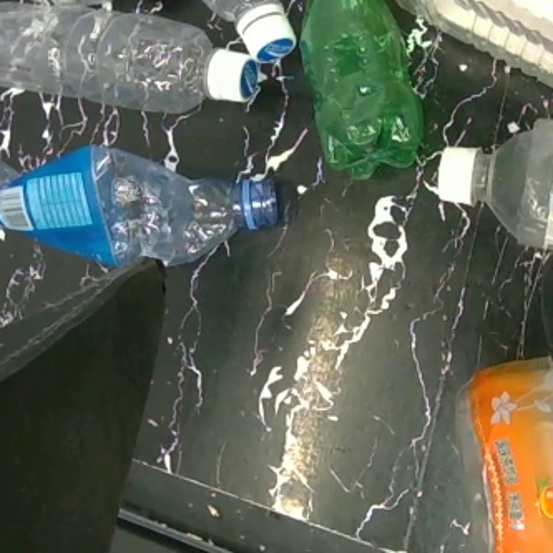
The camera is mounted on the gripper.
What is wider in real life, the cap at pixel x=264, y=29 or the green bottle at pixel x=367, y=105?
Answer: green bottle
Keeping the blue-labelled bottle at pixel x=107, y=205 where it is, which way must the cap at pixel x=264, y=29 be moved to reach it, right or left?
Answer: left
Horizontally, relative to the blue-labelled bottle at pixel x=107, y=205, is the green bottle at pixel x=367, y=105 left or right in the picture?
Answer: right
If you start at the green bottle at pixel x=367, y=105 and move toward the blue-labelled bottle at pixel x=107, y=205 in the picture, do you go down or up?
Answer: down
